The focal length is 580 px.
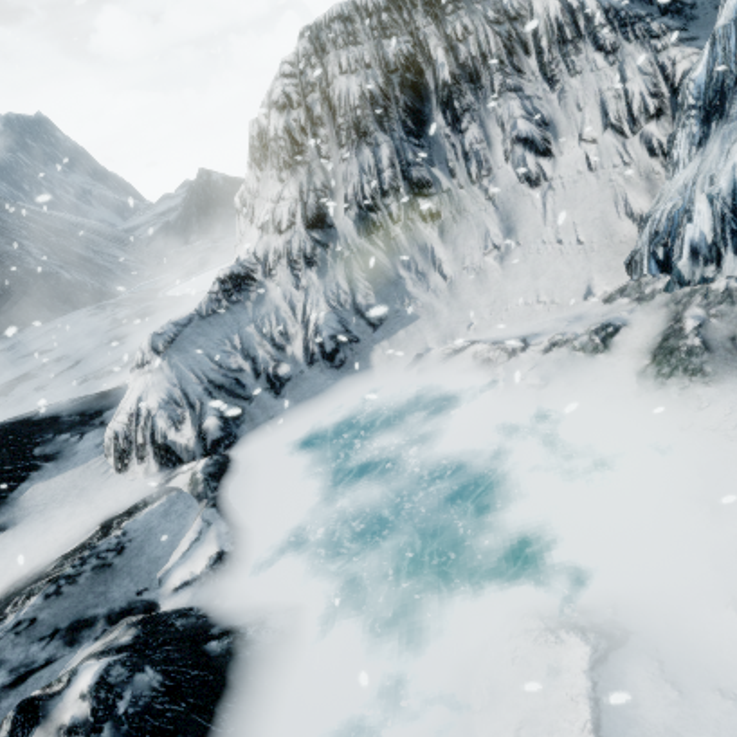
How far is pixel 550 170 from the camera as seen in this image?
7789 mm

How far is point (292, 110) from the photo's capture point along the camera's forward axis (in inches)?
370

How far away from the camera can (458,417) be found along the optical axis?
5.63 m

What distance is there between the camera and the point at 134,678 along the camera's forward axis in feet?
11.8

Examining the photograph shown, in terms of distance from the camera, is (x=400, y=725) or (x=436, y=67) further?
(x=436, y=67)

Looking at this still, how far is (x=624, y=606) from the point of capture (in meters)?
3.15

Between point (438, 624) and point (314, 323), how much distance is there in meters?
4.65

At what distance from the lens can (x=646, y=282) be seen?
5.41 meters

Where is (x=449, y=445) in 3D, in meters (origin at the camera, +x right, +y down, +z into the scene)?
(0.76, 0.68, 5.31)

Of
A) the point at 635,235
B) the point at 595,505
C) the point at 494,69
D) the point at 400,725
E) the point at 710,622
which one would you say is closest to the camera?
the point at 710,622

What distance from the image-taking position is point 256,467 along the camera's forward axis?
20.5 feet

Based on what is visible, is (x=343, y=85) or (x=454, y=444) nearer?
(x=454, y=444)

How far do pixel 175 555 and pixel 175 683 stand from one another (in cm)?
161

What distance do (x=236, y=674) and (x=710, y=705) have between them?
8.51 ft

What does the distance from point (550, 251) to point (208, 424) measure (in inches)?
183

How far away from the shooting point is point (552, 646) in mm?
3064

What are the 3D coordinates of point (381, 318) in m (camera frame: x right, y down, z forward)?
(0.20, -0.70, 7.63)

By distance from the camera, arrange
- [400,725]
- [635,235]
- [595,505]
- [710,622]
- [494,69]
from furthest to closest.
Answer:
[494,69] > [635,235] > [595,505] > [400,725] > [710,622]

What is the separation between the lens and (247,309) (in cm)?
845

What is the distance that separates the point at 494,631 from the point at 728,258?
3607mm

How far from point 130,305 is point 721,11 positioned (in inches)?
706

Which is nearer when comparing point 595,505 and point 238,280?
point 595,505

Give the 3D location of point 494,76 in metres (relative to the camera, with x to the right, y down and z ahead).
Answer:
(1.98, -4.57, 8.41)
